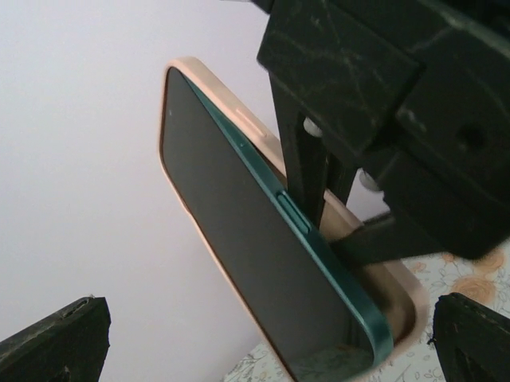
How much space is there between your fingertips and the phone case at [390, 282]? 4.0 centimetres
